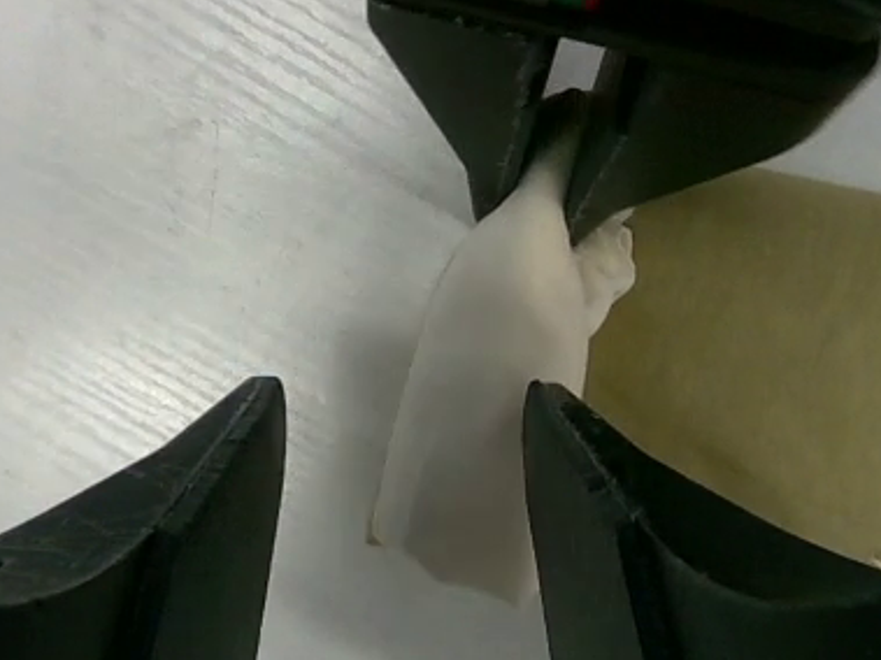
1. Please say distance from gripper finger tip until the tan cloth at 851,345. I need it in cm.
10.0 centimeters
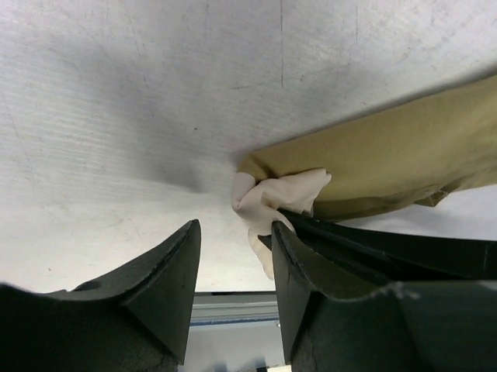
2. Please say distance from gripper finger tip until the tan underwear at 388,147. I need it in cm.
8.4 centimeters
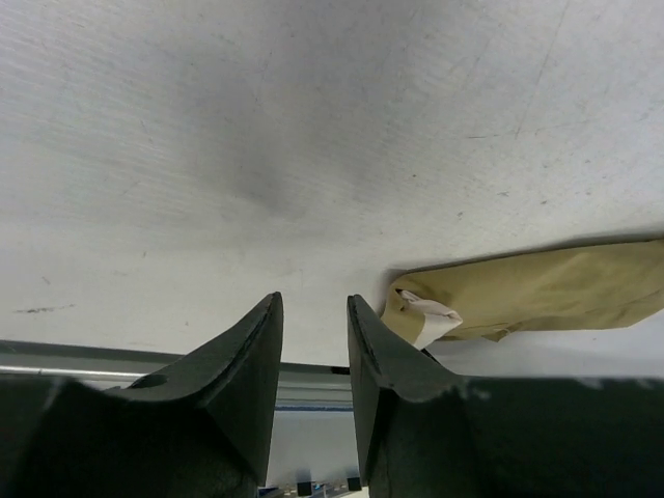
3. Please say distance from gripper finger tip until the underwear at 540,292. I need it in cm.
14.8 centimeters
